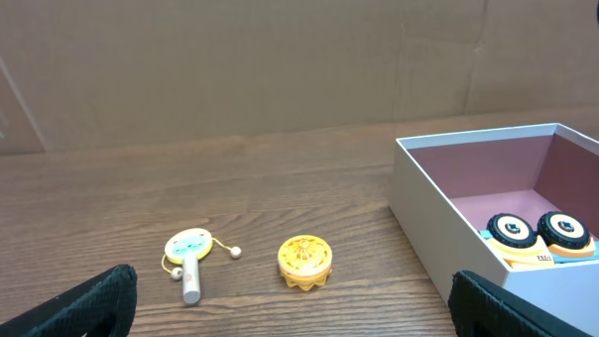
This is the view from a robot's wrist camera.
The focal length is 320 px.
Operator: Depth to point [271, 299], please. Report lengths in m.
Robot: 0.289 m
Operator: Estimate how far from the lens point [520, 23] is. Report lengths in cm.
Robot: 56.1 cm
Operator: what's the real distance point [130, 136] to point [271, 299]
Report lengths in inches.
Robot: 18.3 in
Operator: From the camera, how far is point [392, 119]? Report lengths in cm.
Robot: 62.9 cm
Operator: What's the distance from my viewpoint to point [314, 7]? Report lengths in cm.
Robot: 51.9 cm
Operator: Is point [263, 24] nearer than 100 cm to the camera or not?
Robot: Yes
